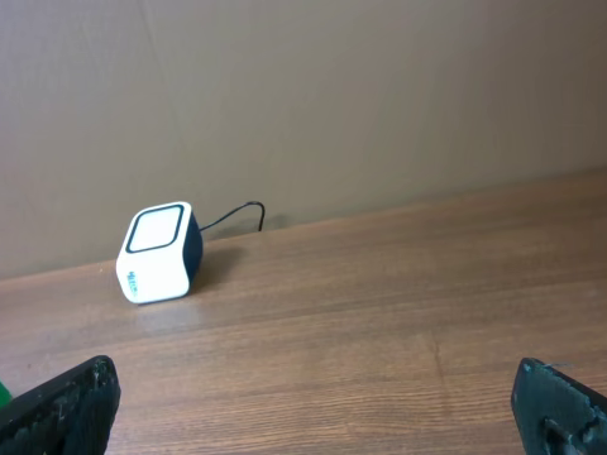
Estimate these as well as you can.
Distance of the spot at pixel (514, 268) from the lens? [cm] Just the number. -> 41.9
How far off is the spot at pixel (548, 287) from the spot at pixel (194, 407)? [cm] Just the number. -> 33.9
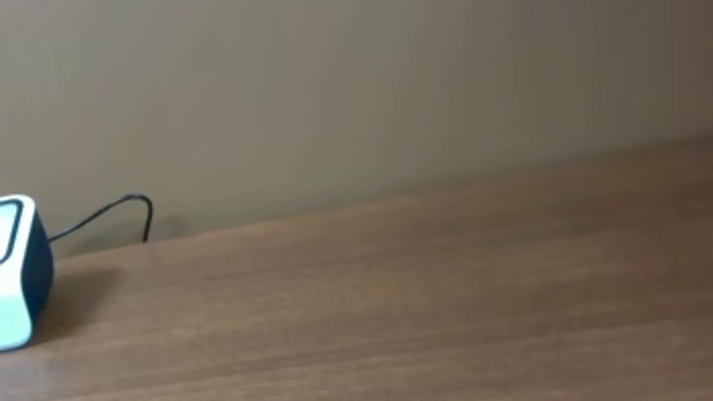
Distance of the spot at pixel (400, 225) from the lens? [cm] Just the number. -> 58.1
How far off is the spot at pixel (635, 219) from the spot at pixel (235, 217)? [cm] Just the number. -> 34.4
